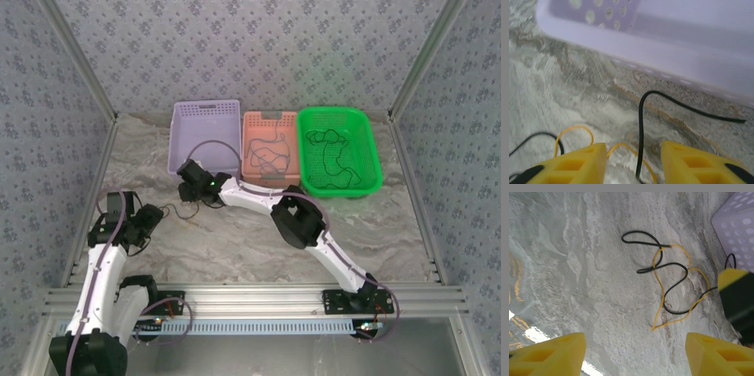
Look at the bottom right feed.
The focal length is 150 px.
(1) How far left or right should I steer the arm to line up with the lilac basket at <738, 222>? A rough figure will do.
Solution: 136 mm right
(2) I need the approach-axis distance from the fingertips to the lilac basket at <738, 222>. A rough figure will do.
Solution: 145 mm
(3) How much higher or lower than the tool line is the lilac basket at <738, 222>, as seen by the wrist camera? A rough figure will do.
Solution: 60 mm up
